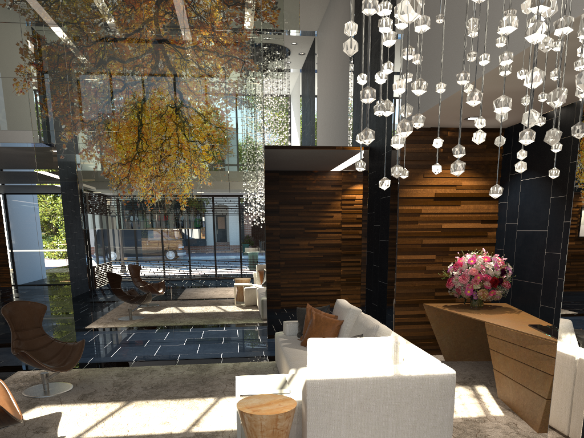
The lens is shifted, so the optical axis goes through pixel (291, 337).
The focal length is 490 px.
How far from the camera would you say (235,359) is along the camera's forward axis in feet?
20.8

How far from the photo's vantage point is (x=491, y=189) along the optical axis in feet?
4.54

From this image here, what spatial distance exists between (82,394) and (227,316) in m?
2.82

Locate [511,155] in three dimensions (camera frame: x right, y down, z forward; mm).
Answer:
(2590, -2134, 5793)

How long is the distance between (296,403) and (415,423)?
2.76 ft

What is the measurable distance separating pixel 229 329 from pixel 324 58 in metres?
4.04

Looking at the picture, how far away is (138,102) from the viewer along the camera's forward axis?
582 centimetres

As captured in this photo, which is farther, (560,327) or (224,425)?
(224,425)

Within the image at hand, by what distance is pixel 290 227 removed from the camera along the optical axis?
33.1 ft

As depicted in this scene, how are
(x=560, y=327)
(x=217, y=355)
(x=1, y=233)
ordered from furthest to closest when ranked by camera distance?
(x=1, y=233) > (x=217, y=355) > (x=560, y=327)

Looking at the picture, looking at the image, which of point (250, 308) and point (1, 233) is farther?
point (1, 233)

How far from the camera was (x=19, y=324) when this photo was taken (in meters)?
5.13

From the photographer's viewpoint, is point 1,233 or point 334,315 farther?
point 1,233

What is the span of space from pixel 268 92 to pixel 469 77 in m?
6.17

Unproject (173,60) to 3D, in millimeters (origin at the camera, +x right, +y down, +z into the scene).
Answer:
(-1395, -3249, 5769)

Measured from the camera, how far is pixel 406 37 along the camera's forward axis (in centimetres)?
551

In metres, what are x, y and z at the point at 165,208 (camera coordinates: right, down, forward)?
(-1.57, -1.60, 6.10)

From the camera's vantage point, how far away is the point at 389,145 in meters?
6.22

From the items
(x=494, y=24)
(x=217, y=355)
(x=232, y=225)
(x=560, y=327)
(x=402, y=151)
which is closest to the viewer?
(x=560, y=327)

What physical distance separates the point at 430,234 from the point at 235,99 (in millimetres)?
2881

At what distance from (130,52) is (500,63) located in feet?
18.5

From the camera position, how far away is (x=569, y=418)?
300cm

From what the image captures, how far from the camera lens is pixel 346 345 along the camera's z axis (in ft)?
11.3
